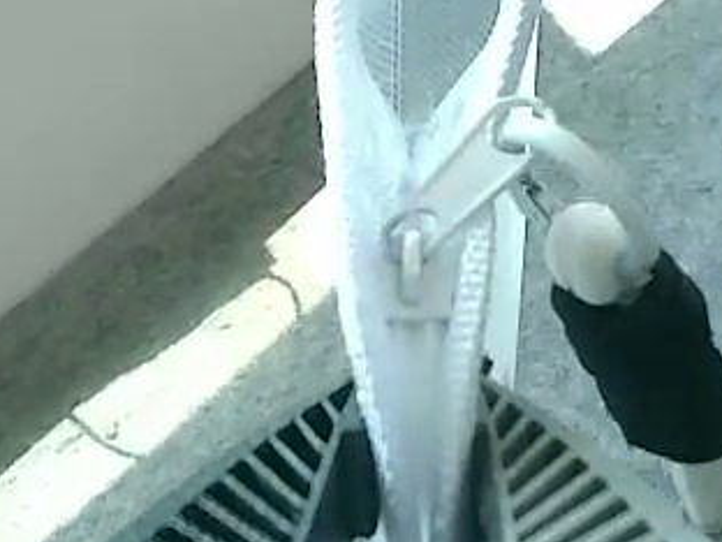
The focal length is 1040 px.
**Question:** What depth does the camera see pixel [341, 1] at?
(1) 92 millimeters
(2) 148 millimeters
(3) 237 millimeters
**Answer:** 2

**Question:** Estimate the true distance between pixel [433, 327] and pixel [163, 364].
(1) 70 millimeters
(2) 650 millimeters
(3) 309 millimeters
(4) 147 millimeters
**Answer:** 3

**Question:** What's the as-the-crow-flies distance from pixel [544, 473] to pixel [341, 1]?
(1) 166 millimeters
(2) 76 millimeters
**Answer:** 2

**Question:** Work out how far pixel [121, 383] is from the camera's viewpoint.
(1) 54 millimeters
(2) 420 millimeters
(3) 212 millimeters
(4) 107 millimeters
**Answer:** 2

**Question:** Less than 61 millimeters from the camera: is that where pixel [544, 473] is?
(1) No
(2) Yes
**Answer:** 1

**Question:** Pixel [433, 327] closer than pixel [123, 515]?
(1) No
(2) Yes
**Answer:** 2

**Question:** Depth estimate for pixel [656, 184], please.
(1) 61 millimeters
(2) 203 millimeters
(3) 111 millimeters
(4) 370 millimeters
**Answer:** 4

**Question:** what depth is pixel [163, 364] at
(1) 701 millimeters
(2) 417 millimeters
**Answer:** 2

